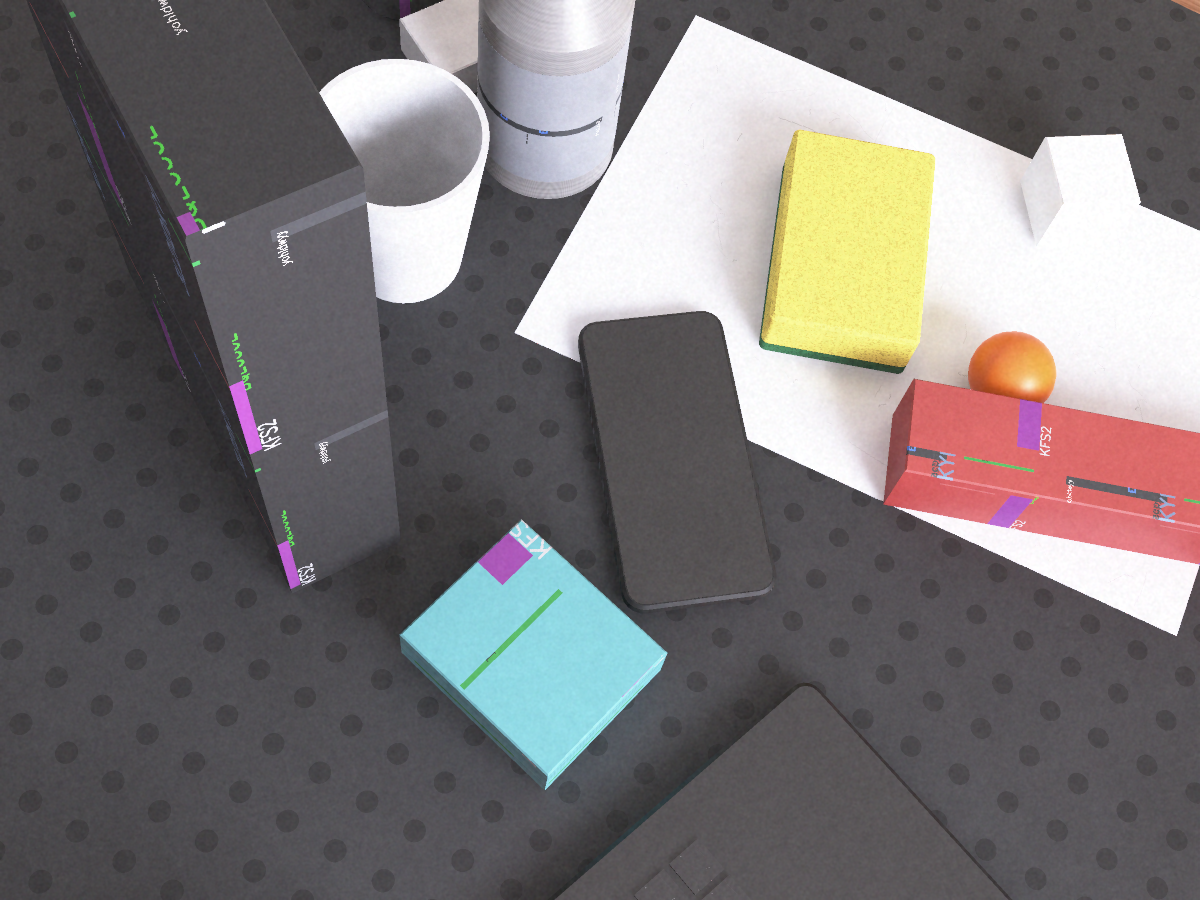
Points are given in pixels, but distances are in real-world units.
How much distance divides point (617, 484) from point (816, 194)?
0.568 feet

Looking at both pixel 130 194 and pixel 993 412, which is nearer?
pixel 130 194

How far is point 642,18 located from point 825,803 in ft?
1.370

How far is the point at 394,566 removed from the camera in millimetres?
694

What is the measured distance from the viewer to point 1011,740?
68.4cm

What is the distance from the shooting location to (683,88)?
811mm

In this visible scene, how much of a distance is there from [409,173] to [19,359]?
7.80 inches

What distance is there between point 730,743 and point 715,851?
4.6 centimetres

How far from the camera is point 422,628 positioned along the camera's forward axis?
2.148 ft

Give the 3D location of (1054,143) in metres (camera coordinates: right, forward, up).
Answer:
(0.221, 0.767, 0.149)

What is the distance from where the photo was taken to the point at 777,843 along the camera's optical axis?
25.41 inches

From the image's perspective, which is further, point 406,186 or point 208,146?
point 406,186

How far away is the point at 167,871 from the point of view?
63.4cm

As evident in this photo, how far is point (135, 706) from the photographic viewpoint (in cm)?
66.0

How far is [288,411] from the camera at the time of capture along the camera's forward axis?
536mm

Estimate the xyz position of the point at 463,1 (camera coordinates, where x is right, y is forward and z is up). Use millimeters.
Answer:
(-69, 792, 225)

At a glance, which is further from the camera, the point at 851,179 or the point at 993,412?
the point at 851,179
